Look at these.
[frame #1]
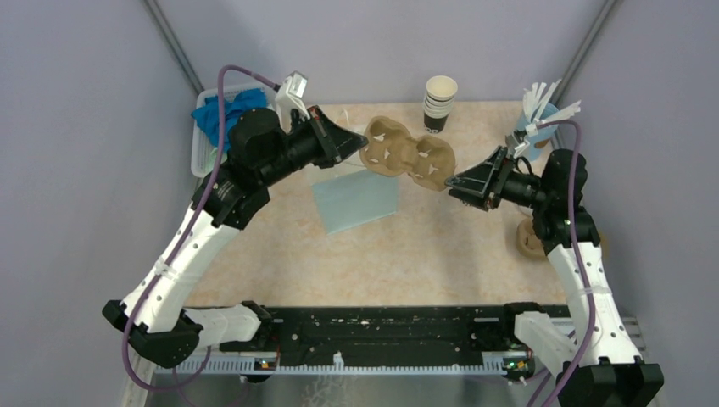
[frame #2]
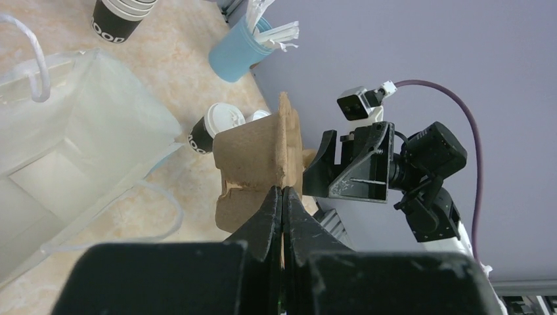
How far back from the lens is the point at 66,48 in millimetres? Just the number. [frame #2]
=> 505
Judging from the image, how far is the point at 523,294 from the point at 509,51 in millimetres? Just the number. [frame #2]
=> 570
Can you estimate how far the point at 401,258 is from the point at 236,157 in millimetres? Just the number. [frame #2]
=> 155
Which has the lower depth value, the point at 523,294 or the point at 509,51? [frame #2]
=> point at 509,51
